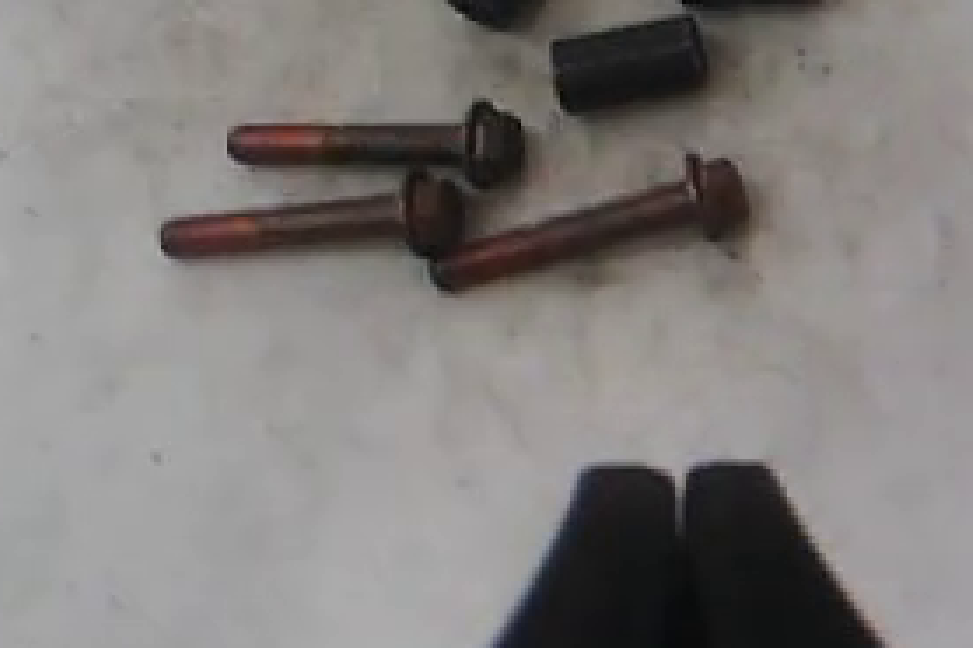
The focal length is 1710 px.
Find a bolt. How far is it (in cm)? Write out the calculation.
Pixel: (712, 204)
Edge pixels: (458, 247), (743, 188)
Apparent size = sqrt((743 - 458)**2 + (247 - 188)**2) = 291 px
Real size ~ 6.7 cm
Depth = focal length * real size / apparent size = 1710 * 6.7 / 291 = 39.4 cm
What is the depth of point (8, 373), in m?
0.407
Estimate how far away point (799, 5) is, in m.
0.394
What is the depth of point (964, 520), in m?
0.345
